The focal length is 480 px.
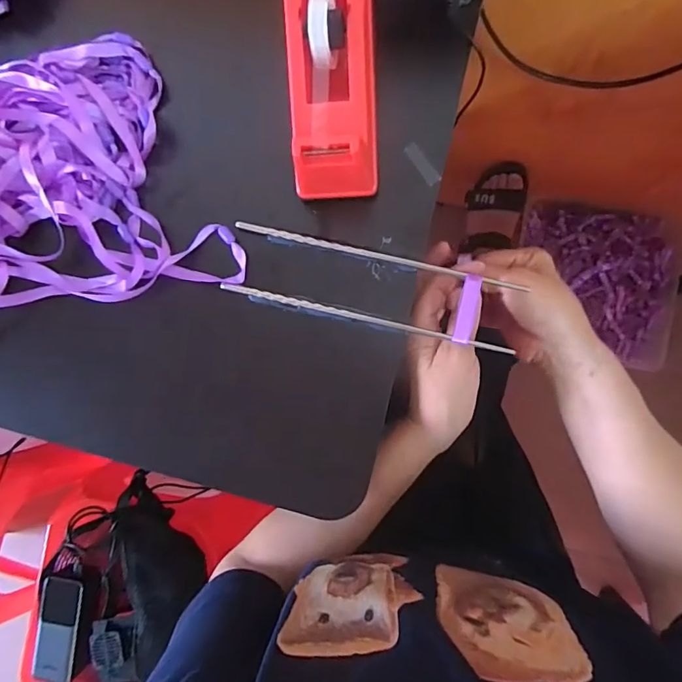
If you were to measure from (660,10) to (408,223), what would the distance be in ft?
1.255

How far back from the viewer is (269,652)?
276 mm

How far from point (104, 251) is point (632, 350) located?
953mm

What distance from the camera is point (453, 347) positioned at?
13.98 inches

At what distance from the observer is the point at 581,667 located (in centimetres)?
27.7

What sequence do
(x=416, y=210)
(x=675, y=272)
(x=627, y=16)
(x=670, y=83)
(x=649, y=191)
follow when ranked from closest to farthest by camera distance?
1. (x=416, y=210)
2. (x=627, y=16)
3. (x=670, y=83)
4. (x=649, y=191)
5. (x=675, y=272)

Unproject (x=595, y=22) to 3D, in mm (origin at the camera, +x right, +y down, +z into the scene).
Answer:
(273, -342, 520)

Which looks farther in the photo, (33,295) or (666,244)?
(666,244)

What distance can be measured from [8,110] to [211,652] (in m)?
0.442

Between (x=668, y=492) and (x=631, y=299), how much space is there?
0.705 metres

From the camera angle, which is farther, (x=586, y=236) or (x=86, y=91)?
(x=586, y=236)

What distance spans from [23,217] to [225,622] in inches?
13.75

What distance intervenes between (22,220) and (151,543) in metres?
0.472

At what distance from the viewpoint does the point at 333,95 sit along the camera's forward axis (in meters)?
0.320

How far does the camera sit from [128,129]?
1.256 ft

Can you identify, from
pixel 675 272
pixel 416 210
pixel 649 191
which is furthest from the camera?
pixel 675 272

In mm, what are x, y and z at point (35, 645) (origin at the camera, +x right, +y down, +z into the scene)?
(-405, 404, 643)

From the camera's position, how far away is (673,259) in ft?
3.085

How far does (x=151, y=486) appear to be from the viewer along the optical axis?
2.244 ft

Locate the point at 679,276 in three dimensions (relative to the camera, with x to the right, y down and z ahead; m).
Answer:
(0.657, -0.126, 0.939)

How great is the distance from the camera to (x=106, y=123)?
38.2 centimetres

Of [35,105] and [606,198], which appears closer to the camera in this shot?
[35,105]

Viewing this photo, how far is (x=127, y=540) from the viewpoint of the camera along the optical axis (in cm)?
64.2
